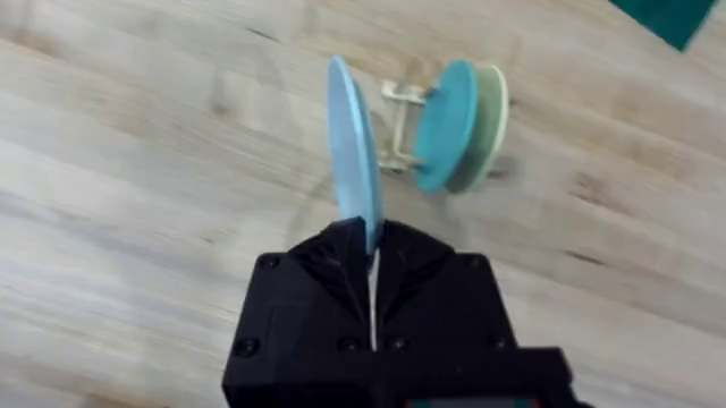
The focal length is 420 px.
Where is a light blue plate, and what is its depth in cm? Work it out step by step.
Position in the image: (449, 108)
Edges: (431, 191), (460, 60)
Apparent size = sqrt((460 - 431)^2 + (191 - 60)^2) = 134 px
True size: about 10.9 cm
Distance = focal length * true size / apparent size = 420 * 10.9 / 134 = 34.2 cm
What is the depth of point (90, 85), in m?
0.399
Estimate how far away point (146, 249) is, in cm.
41.0
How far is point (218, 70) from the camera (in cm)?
40.6
